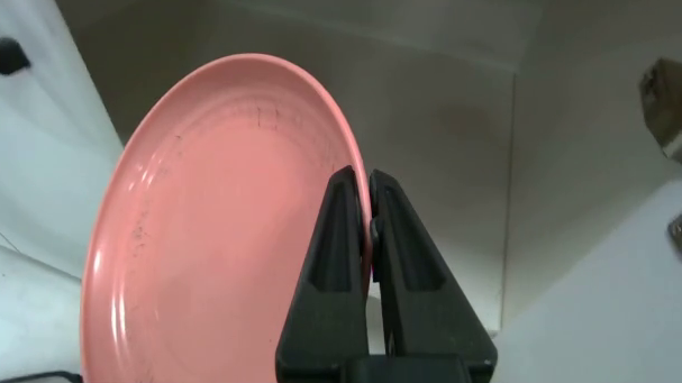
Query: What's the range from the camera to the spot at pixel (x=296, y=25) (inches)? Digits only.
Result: 25.3
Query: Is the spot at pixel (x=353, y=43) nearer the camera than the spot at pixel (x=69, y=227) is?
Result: no
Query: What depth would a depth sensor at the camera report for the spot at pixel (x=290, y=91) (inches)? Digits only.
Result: 5.7
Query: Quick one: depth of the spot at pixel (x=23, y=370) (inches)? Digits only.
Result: 24.0
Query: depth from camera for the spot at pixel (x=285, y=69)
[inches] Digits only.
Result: 5.4
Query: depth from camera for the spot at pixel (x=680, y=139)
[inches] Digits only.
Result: 6.0
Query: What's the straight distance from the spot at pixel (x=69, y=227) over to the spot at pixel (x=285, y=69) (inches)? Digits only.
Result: 16.0
